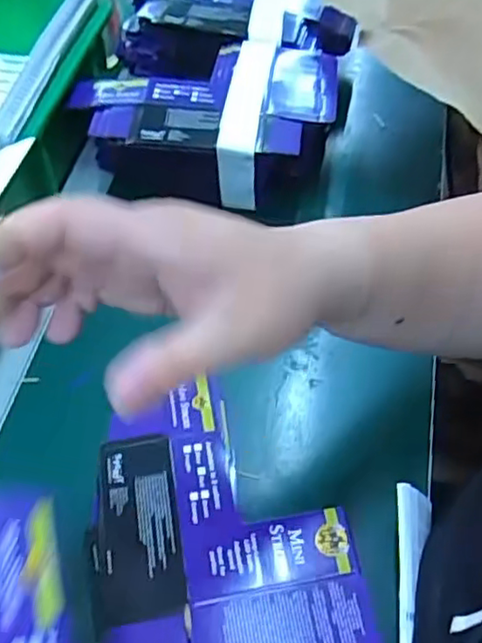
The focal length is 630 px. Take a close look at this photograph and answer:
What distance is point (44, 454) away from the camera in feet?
1.40

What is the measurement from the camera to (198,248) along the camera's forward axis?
0.801 ft

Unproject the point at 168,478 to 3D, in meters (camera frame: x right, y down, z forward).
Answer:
(-0.043, 0.094, 0.363)

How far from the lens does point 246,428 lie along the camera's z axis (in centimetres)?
42.3

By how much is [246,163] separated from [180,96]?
0.08m

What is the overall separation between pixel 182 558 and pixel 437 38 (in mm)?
437

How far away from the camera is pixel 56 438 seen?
0.43 metres

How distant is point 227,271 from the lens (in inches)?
9.48

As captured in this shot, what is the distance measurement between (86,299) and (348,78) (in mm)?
497

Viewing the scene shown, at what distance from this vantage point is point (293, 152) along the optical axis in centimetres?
51.4

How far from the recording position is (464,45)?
0.50 metres

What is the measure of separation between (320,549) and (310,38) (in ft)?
1.58

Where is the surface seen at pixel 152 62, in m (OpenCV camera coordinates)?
(-0.085, -0.248, 0.662)

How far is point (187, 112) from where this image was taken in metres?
0.53

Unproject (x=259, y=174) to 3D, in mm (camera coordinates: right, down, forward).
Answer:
(16, -116, 532)

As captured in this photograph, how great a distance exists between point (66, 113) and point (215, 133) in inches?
5.19

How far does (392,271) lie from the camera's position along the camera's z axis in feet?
1.02

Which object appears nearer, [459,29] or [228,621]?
[228,621]

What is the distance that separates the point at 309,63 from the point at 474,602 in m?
0.47
